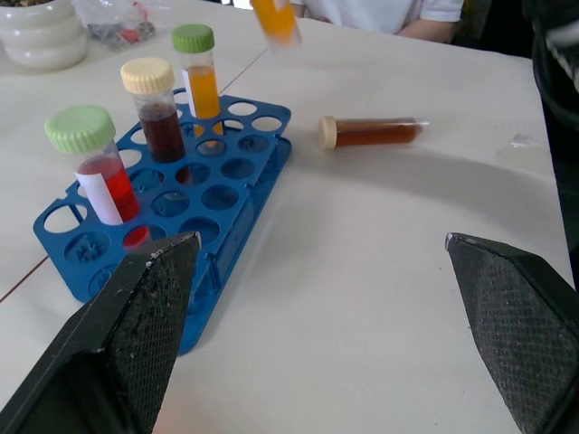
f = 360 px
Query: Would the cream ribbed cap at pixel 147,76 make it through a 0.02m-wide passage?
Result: No.
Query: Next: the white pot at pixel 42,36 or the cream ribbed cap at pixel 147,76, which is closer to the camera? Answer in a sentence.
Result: Comparing the white pot at pixel 42,36 and the cream ribbed cap at pixel 147,76, the smaller distance from the camera belongs to the cream ribbed cap.
